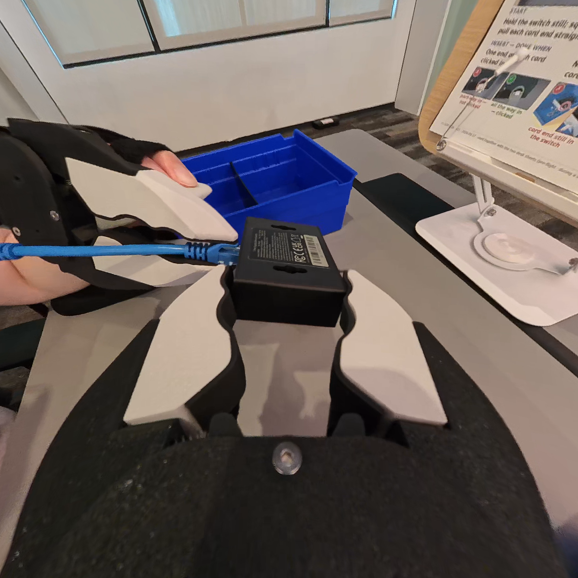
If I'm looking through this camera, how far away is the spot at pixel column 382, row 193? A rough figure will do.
Roughly 19 in.
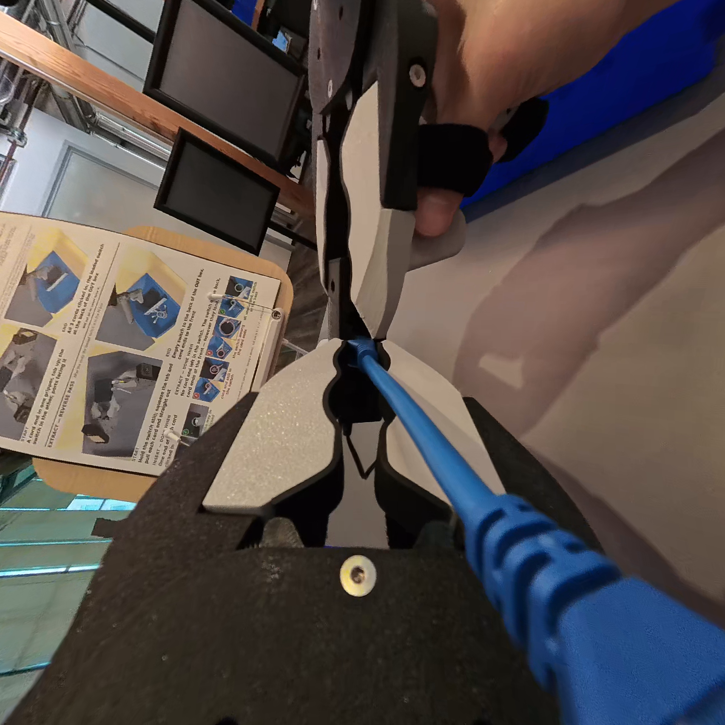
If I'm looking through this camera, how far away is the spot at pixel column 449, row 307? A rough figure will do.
Roughly 13 in.
